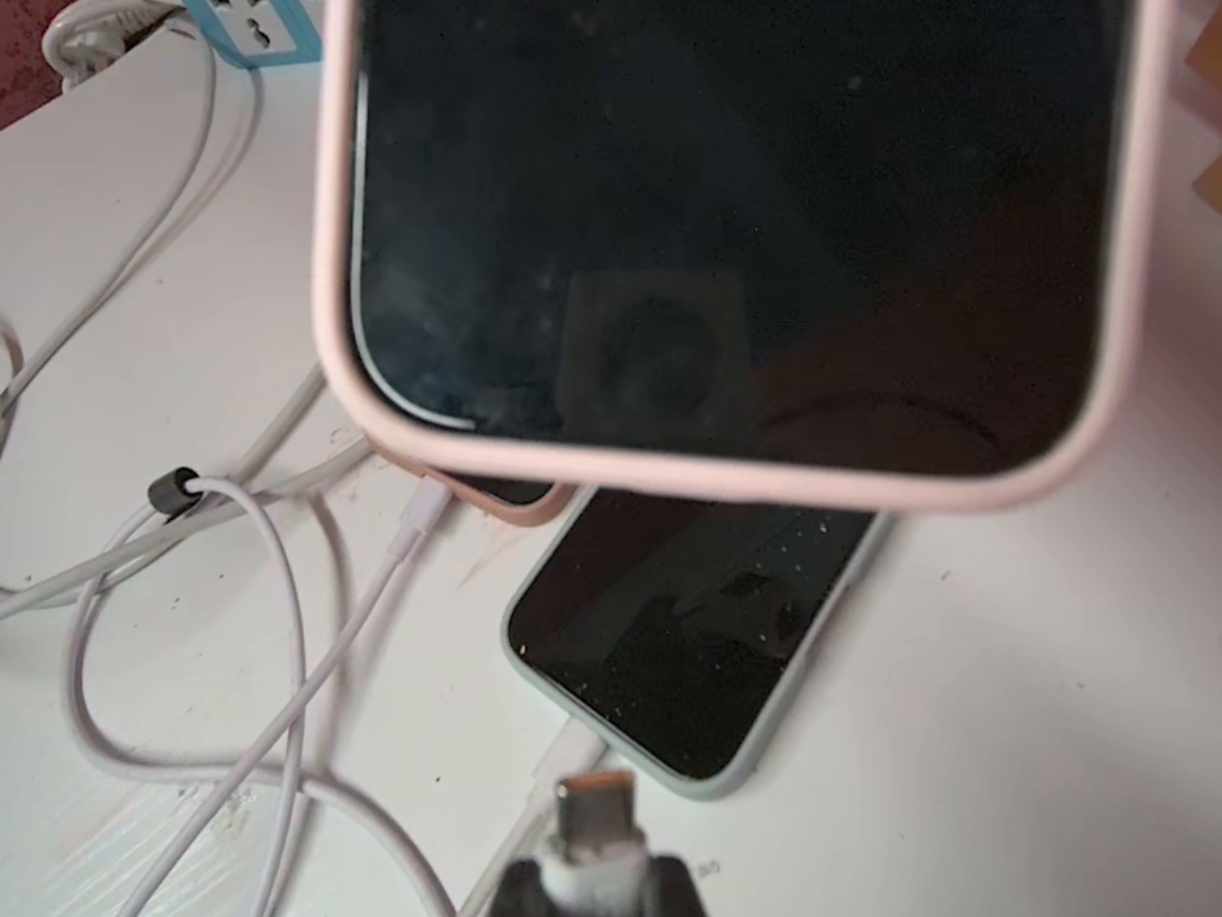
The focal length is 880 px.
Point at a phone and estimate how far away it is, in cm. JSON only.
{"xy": [745, 46], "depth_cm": 7.8}
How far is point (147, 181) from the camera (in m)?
0.421
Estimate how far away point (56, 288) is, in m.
0.391
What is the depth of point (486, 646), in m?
0.245
